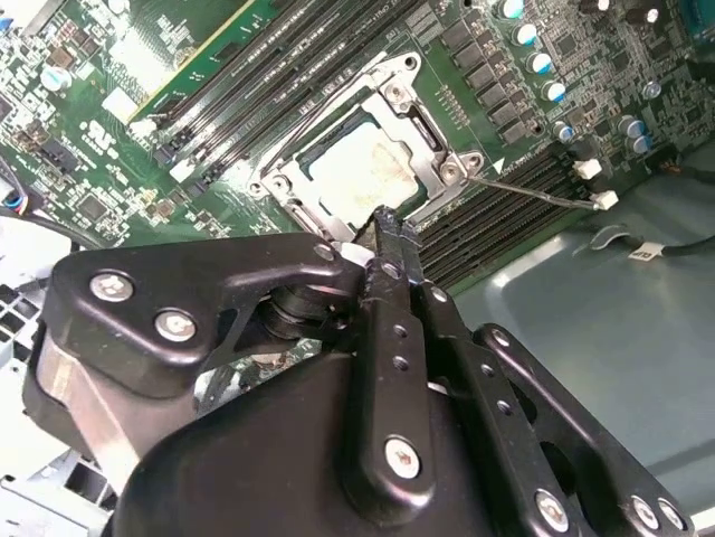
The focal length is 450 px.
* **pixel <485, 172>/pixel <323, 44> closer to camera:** pixel <323, 44>
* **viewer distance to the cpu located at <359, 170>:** 21 centimetres
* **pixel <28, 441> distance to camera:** 19 centimetres
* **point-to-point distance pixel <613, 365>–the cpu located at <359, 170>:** 14 centimetres
